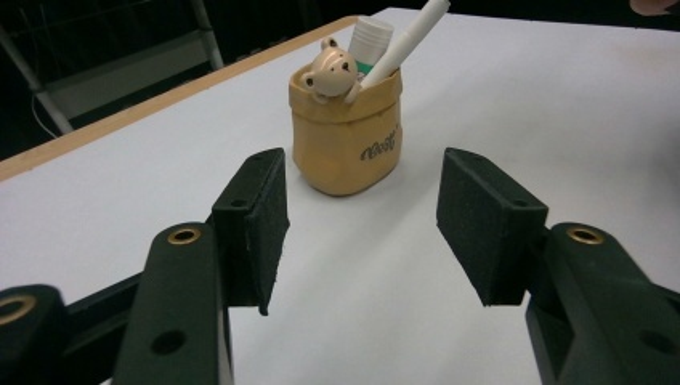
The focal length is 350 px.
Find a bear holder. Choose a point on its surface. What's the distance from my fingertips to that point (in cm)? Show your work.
Where the fingertips would meet: pixel (355, 177), depth ~ 10.8 cm
Bear holder: pixel (348, 133), depth ~ 22.6 cm
Ahead = object depth - fingertip depth = 22.6 - 10.8 = 11.8 cm
Right of the fingertips ~ 0.1 cm
Down from the fingertips ~ -3.4 cm
Total distance = sqrt(ahead**2 + right**2 + down**2) = sqrt(11.8**2 + 0.1**2 + (-3.4)**2) = 12.3 cm
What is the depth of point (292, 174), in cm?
28.7
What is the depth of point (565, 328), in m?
0.07
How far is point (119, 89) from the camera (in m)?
1.56
